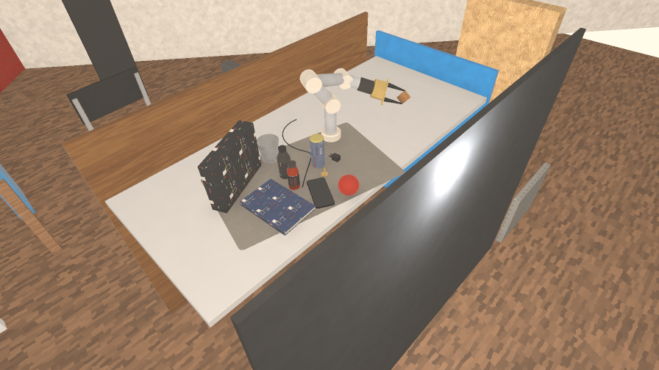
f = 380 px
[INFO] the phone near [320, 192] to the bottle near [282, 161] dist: 0.18 m.
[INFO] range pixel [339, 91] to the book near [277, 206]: 0.82 m.
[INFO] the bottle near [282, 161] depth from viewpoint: 1.39 m.
